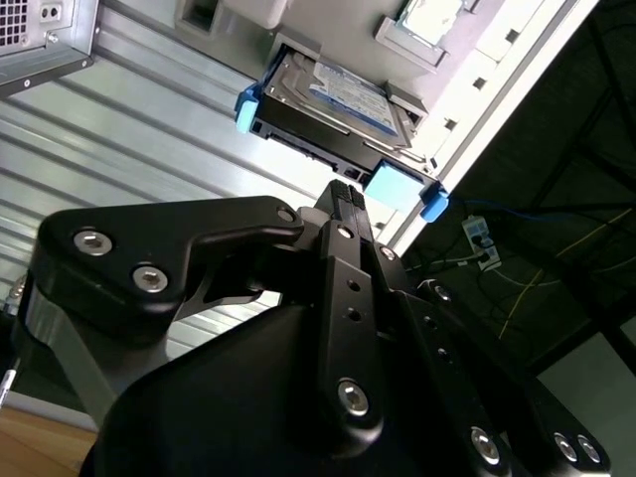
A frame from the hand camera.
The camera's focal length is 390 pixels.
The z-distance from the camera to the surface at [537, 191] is 49.9 inches.
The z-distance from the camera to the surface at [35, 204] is 16.2 inches.
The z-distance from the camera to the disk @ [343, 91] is 10.0 inches.
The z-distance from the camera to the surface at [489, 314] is 61.3 inches.
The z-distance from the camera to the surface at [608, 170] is 40.9 inches.
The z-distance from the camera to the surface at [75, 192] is 15.9 inches.
